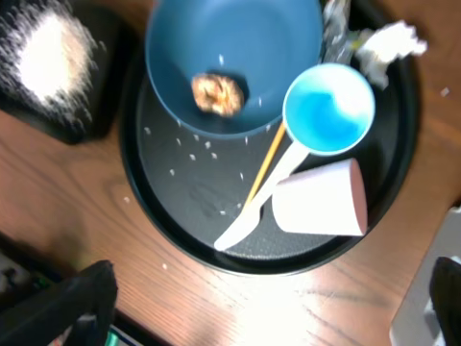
Suppose the cup stays put and the gripper edges right from the camera's view. Does the gap between them shrink?
Answer:
Yes
If this photo were mirrored side-to-side, on which side of centre would the cup be: right or left?
Answer:
Left
